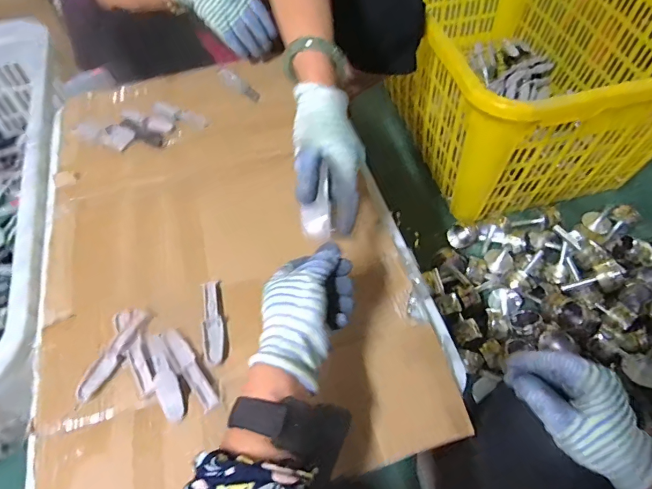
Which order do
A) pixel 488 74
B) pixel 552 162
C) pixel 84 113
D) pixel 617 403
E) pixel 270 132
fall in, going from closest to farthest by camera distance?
pixel 617 403, pixel 270 132, pixel 84 113, pixel 552 162, pixel 488 74

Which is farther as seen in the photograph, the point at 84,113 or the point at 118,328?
the point at 84,113

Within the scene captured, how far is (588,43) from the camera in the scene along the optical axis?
119.6 centimetres

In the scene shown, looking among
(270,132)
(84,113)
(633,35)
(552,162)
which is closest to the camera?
(270,132)

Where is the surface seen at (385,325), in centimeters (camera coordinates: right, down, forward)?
(6.8, 9.3, 48.5)

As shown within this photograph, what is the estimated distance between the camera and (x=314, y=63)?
1.569ft

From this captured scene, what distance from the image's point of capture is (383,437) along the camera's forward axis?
1.369 feet

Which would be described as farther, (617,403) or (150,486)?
(150,486)

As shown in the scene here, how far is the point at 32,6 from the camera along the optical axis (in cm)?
124.4

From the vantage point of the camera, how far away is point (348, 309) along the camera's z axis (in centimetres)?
39.0

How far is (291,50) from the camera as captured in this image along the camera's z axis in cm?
50.4

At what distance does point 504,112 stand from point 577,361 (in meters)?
0.472

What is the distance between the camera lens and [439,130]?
38.40 inches

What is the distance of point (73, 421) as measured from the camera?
17.09 inches

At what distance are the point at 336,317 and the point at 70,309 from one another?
33.5 centimetres

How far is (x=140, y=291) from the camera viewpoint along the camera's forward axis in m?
0.516

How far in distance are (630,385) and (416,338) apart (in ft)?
1.592

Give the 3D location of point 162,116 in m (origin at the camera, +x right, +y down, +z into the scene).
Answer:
(-0.260, -0.204, 0.675)

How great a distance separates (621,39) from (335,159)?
1.111m

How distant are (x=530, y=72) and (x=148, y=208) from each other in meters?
1.219

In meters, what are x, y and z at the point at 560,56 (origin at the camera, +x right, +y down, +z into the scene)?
(0.719, -0.577, 1.294)

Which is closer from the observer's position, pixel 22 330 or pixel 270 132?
pixel 22 330

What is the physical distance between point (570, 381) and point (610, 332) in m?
0.503
